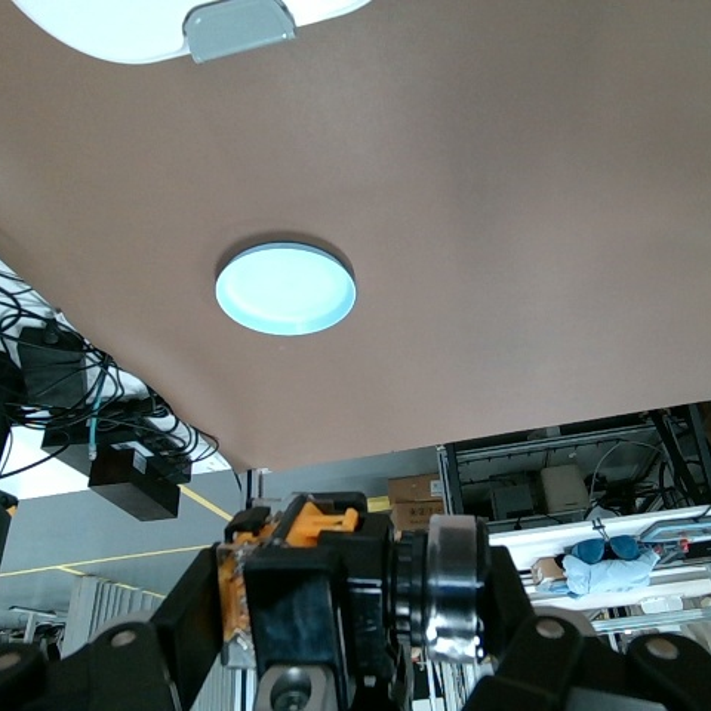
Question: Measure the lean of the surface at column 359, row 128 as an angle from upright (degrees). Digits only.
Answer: 90

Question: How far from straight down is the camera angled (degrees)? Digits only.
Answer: 58

